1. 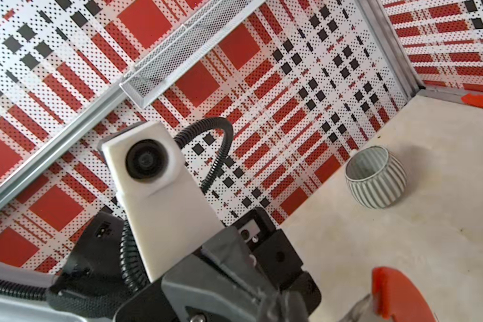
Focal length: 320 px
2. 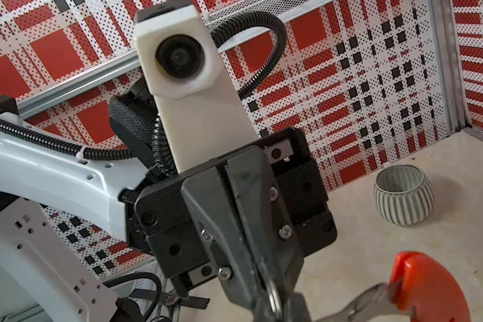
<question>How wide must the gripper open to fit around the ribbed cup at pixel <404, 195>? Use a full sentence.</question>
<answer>To fit around the ribbed cup at pixel <404, 195>, the fingers should spread 9.8 centimetres.</answer>
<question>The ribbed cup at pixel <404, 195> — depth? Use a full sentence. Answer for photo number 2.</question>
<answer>The range from the camera to the ribbed cup at pixel <404, 195> is 53.5 centimetres.</answer>
